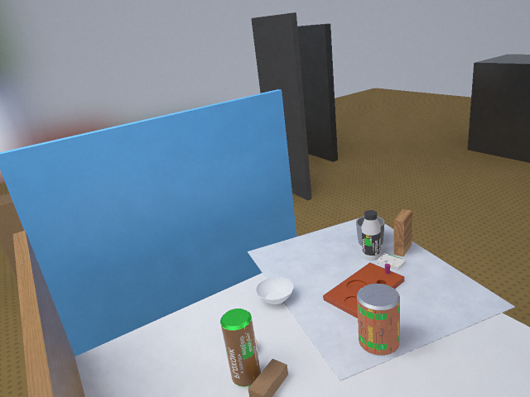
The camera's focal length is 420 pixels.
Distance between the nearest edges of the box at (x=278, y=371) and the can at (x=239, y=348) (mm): 8 mm
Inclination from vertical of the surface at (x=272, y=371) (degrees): 90°
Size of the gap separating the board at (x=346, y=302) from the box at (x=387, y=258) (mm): 22 mm
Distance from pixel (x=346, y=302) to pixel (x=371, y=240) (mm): 193 mm
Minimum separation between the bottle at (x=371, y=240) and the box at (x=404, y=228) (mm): 31 mm
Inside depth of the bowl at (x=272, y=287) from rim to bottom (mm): 27 mm
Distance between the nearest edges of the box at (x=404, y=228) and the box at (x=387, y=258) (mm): 19 mm
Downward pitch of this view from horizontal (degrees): 23°
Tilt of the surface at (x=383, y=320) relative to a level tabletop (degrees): 90°
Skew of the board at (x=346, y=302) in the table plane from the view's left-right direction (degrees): 41°
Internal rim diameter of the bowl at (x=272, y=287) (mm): 83 mm
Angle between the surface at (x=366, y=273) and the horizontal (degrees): 0°
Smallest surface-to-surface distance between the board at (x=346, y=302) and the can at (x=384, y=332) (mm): 38 mm
